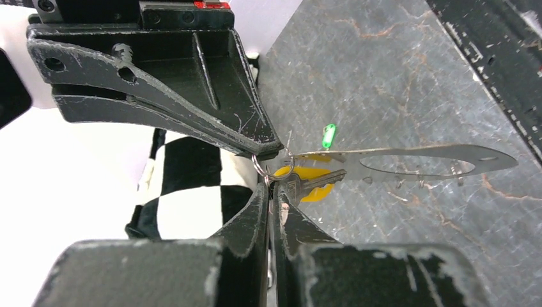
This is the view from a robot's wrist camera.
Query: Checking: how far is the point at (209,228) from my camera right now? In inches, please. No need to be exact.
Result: 25in
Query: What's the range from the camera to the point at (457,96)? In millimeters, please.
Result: 354mm
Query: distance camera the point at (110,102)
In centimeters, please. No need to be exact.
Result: 15cm
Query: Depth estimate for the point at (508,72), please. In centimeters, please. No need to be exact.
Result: 31cm
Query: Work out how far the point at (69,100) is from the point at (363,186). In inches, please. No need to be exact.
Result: 16in
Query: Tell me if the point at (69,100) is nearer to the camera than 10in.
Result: yes
